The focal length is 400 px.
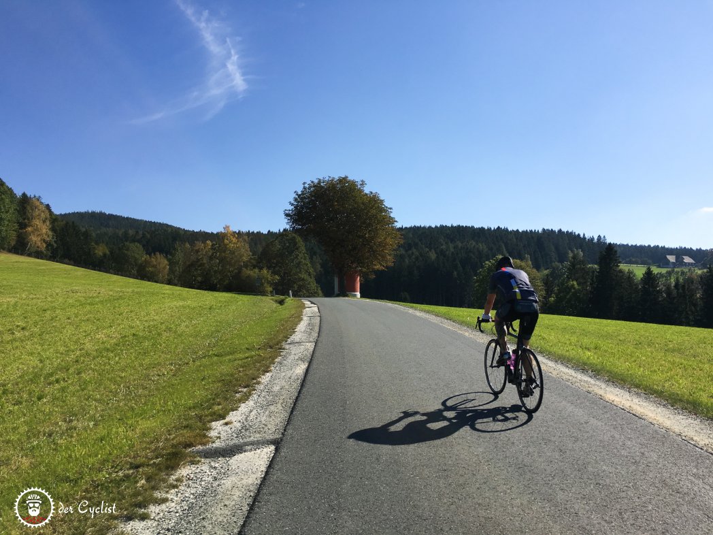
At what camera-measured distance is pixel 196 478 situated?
4262 mm

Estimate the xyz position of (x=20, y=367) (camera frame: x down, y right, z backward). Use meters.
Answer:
(2.95, -9.94, -11.75)

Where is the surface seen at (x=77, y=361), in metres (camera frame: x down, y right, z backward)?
(2.93, -8.68, -12.34)

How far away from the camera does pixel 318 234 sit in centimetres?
4412

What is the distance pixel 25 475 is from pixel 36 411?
4475mm

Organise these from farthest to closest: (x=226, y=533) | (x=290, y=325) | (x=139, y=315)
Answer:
(x=139, y=315), (x=290, y=325), (x=226, y=533)

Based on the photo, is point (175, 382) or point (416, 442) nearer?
point (416, 442)

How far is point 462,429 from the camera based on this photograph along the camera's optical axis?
542 centimetres

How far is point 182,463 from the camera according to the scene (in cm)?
455

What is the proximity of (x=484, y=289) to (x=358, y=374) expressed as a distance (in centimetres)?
5997

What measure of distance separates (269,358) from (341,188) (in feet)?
117

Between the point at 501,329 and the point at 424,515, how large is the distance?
408 centimetres

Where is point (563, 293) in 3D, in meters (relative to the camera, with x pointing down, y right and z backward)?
(4.78, 38.83, -74.38)

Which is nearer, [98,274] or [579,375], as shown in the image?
[579,375]

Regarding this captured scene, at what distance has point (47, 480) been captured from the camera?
14.8 ft

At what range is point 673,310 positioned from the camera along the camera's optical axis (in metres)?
62.9

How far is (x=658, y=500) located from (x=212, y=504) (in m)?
4.15

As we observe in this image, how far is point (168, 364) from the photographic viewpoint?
11.5 metres

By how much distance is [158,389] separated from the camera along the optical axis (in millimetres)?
8719

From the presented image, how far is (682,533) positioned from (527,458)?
4.90 feet

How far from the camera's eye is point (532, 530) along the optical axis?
3.26m

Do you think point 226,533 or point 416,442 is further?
point 416,442

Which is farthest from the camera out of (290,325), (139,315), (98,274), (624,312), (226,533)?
(624,312)
